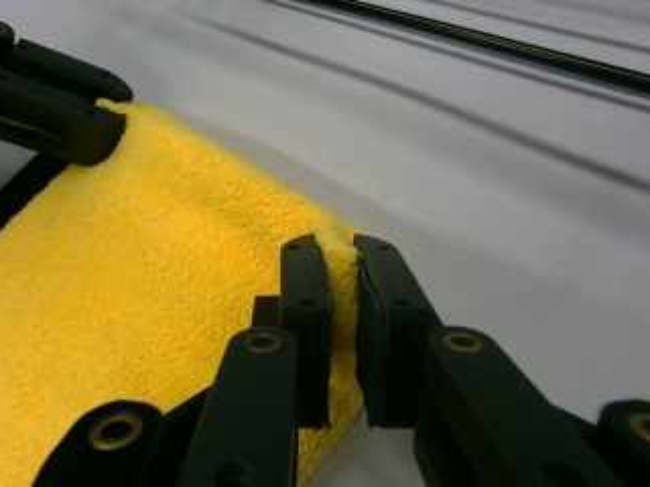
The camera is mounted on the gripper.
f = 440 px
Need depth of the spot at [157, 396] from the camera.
9.2cm or so.

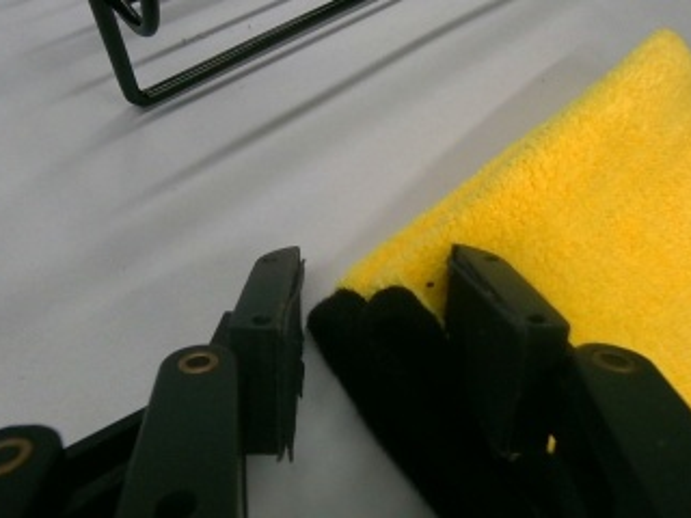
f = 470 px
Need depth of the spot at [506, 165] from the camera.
11.6cm or so.

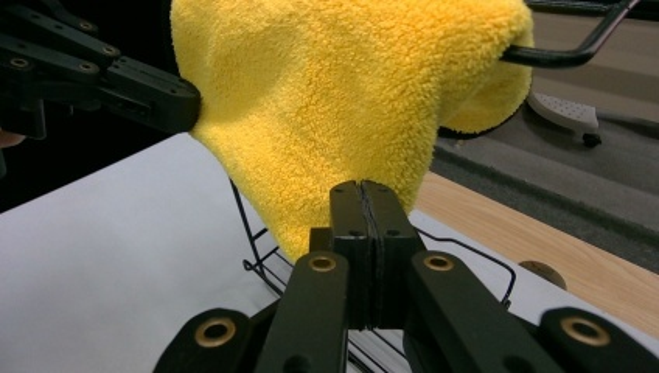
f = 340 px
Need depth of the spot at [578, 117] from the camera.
145.6cm or so.

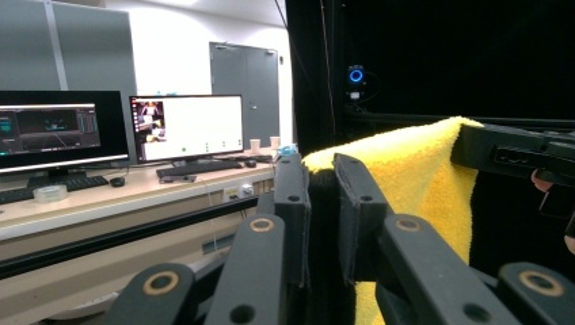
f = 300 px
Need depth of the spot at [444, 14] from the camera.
107.8cm or so.

